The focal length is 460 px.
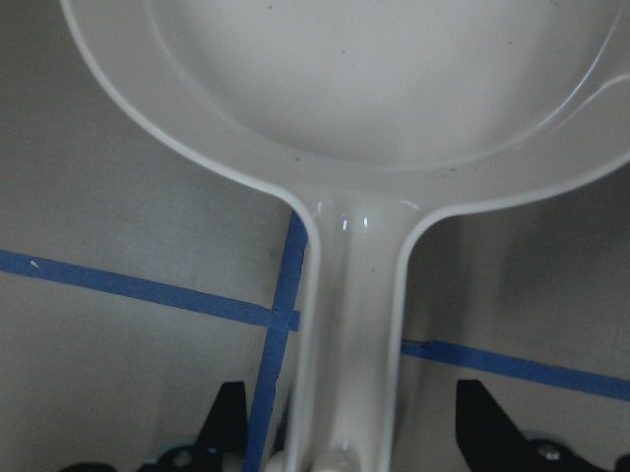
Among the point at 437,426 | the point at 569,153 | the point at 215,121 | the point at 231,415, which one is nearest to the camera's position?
the point at 231,415

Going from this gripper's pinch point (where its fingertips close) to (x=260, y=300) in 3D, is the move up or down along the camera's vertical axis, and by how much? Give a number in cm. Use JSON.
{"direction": "up", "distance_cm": 2.9}

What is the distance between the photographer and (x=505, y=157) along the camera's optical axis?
7.22 inches

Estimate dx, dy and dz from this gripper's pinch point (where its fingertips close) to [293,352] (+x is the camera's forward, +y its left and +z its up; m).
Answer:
(0.052, 0.023, 0.004)

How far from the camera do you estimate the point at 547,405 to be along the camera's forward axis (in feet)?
0.692

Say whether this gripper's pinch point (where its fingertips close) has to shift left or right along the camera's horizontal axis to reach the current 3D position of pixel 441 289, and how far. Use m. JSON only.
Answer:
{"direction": "right", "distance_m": 0.044}

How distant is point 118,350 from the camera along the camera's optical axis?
8.46 inches

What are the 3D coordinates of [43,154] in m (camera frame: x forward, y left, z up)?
(0.203, 0.121, 0.037)

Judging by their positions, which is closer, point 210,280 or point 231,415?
point 231,415

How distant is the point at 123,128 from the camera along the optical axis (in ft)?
0.657

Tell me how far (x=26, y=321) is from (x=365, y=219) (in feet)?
0.571

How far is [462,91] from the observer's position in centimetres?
19.1

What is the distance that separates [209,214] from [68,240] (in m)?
0.066

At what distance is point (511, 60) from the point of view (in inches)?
7.38

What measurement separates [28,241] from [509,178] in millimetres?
207

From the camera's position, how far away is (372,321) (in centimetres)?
13.9

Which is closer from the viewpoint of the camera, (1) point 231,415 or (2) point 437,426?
(1) point 231,415

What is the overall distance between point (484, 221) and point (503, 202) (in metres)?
0.066

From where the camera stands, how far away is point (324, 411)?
140 millimetres

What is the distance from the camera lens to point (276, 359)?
0.213 m

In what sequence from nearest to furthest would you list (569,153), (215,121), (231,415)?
1. (231,415)
2. (569,153)
3. (215,121)

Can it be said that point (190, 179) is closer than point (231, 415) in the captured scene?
No

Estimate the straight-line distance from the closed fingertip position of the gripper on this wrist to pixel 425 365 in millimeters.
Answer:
63

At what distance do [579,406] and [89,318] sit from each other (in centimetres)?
23.1

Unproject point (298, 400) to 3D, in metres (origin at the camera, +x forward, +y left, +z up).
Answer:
(0.137, 0.005, -0.049)

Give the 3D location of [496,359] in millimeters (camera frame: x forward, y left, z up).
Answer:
(209, -82, -56)

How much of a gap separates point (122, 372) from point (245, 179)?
135 millimetres
